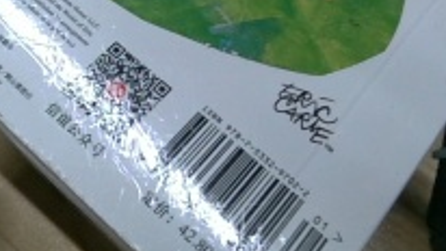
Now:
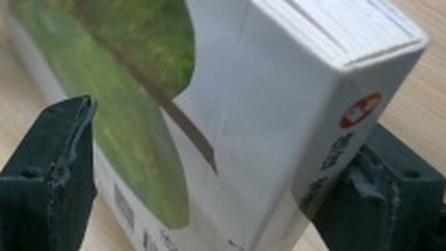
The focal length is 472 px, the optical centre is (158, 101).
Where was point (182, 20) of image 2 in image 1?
moved
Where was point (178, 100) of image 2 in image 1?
moved
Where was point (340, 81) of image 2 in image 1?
moved
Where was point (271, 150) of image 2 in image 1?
moved
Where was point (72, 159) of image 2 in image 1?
on the gripper
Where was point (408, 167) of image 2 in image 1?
on the gripper
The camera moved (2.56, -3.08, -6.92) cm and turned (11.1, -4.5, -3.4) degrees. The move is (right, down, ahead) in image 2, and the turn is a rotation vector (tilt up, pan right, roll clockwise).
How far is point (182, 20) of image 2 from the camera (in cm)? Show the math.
In image 1: it moved, so can't triangulate
Estimated depth ≈ 7.6 cm
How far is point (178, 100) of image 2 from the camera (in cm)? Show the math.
In image 1: it moved, so can't triangulate
Estimated depth ≈ 8.6 cm
